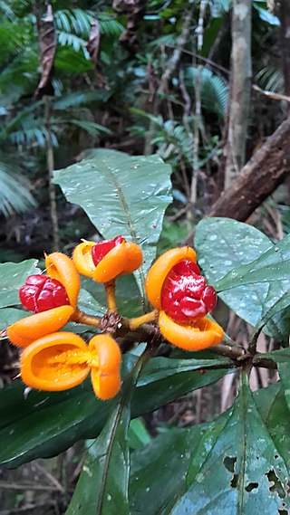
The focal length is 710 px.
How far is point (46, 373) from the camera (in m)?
0.210
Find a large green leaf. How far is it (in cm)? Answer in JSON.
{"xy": [108, 462], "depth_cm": 23.1}
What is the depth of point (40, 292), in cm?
21.4
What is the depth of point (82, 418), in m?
0.259
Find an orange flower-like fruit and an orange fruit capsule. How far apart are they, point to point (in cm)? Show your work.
Orange flower-like fruit: at (182, 300), depth ≈ 21.3 cm
Orange fruit capsule: at (55, 362), depth ≈ 21.1 cm
Difference in the image plane ≈ 4.2 cm
Depth difference = 21.3 - 21.1 = 0.2 cm
Total distance = sqrt(difference in the image plane^2 + depth difference^2) = sqrt(4.2^2 + 0.2^2) = 4.2 cm
